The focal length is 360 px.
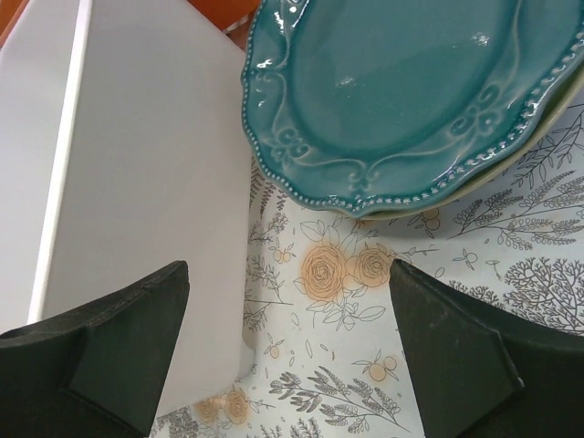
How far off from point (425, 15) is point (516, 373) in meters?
0.182

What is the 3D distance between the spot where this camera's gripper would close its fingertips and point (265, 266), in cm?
15.9

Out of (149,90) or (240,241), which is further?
(240,241)

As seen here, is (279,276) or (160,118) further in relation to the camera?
(279,276)

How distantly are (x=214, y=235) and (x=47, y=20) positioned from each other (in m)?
0.246

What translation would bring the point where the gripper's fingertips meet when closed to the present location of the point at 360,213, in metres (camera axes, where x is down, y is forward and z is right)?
(-0.024, 0.035, 0.037)

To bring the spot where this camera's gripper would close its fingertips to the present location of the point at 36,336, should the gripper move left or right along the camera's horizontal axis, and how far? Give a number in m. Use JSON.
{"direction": "left", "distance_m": 0.050}

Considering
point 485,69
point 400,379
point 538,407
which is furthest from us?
point 400,379

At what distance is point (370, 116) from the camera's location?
20.1 centimetres

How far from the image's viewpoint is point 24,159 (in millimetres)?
379

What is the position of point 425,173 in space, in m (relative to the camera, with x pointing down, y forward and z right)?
(-0.023, 0.165, 0.062)

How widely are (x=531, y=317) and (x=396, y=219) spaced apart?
9.2cm

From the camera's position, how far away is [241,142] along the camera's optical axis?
0.293m

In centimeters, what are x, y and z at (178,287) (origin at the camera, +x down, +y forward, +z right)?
(2.4, 13.3, -4.2)

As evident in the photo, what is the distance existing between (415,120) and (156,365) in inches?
6.29

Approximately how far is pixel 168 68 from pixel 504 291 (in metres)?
0.244

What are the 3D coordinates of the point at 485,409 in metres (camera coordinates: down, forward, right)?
(0.039, 0.075, 0.041)

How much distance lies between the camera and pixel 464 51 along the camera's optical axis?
0.169 meters

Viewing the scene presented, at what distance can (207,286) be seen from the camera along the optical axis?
249mm

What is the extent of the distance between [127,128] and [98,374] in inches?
6.41

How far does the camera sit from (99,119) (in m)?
0.191

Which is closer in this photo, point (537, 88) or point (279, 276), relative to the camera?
point (537, 88)

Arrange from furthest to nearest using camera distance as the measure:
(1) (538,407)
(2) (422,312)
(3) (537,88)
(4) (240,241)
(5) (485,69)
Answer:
(4) (240,241)
(5) (485,69)
(3) (537,88)
(2) (422,312)
(1) (538,407)

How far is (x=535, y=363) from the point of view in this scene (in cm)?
6.0

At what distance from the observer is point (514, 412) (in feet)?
0.219

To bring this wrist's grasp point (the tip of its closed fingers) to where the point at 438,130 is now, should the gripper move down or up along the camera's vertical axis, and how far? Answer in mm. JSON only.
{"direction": "up", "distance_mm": 64}

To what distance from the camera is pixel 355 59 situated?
0.211 meters
